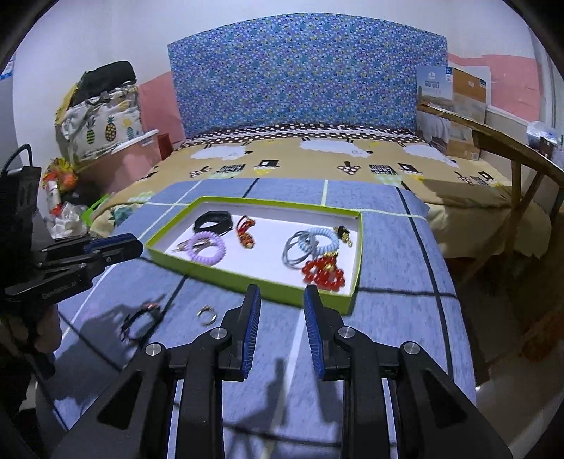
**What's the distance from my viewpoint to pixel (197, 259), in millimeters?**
About 268 millimeters.

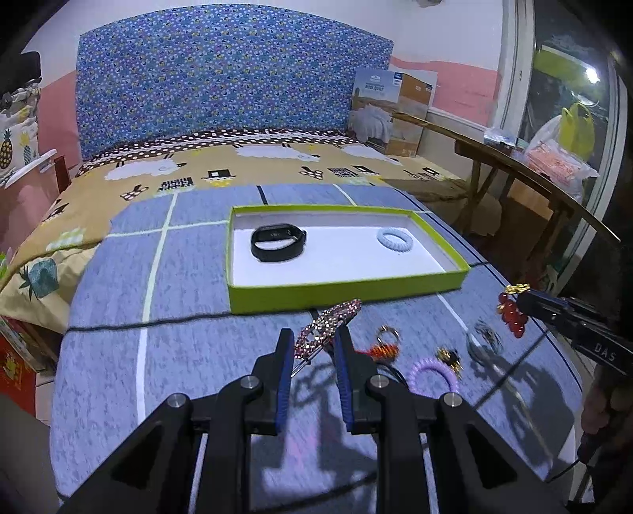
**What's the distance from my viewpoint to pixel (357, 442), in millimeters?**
About 134 millimeters.

